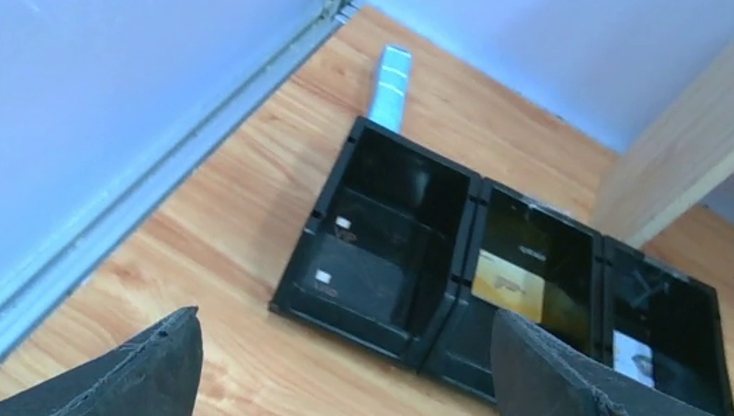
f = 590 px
the point at (651, 266) distance to camera	20.8in.
farther target (the point at (191, 211), the point at (56, 413))	The point at (191, 211).
camera-to-point at (118, 247) distance	17.5in.
the point at (529, 311) distance from viewpoint	21.3in.
the point at (212, 348) depth	16.5in.
the point at (488, 58) distance from viewpoint	30.6in.
distance between the point at (488, 58) and the point at (118, 247)	20.7in.
